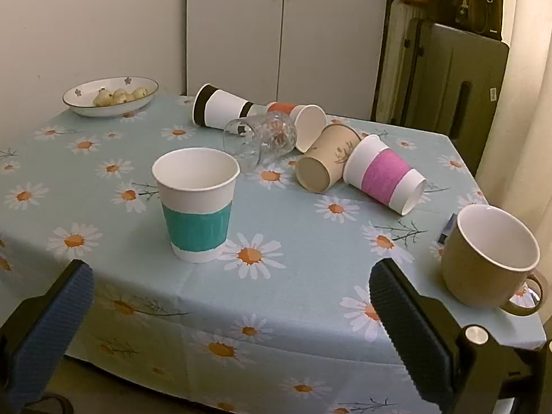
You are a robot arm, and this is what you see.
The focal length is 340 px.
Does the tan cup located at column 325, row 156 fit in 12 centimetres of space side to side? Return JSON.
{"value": true}
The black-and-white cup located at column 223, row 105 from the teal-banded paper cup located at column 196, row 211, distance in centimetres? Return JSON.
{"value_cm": 30.7}
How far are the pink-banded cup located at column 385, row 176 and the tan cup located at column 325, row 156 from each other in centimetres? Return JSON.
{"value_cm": 7.8}
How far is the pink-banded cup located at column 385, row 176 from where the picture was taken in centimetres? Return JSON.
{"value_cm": 37.7}
